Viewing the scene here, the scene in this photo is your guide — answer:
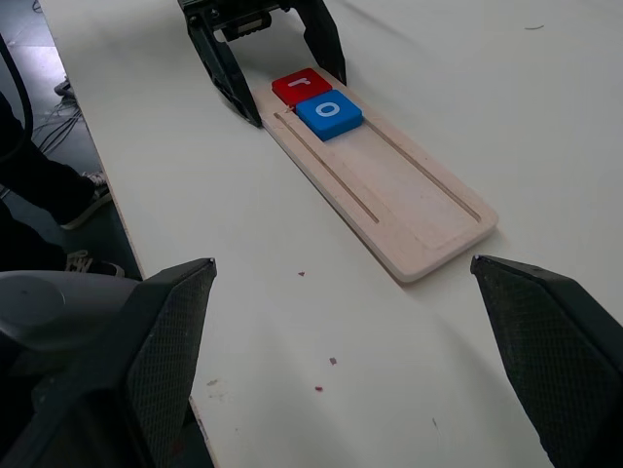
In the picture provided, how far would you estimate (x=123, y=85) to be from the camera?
0.283 m

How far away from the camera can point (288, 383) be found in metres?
0.151

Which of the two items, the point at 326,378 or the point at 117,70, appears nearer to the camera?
the point at 326,378

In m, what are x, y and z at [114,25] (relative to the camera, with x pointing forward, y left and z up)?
(0.340, 0.173, 0.187)

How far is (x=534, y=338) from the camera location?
77 mm

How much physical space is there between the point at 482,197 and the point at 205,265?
0.503ft

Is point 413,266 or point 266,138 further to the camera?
point 266,138

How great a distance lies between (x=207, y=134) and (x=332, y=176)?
0.093 meters

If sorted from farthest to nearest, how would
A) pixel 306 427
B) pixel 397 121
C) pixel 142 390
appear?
pixel 397 121 > pixel 306 427 > pixel 142 390

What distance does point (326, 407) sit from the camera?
14.5 cm

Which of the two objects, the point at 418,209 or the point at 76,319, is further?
the point at 76,319

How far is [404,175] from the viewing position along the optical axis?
20.1 cm

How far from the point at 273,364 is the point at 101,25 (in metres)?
0.349

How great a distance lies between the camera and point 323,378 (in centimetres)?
15.1

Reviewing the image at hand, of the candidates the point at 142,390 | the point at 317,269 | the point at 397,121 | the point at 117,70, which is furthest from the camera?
the point at 117,70

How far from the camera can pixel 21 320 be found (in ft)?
1.081

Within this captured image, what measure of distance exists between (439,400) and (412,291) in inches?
1.80

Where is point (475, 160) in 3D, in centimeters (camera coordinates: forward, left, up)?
(21.1, -9.3, 4.1)

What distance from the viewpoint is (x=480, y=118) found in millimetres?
231

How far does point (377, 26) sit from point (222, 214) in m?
0.208

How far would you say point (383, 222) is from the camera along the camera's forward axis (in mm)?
183

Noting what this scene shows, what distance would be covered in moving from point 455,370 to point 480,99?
0.573ft

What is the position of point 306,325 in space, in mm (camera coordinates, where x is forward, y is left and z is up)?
(164, 0, -39)
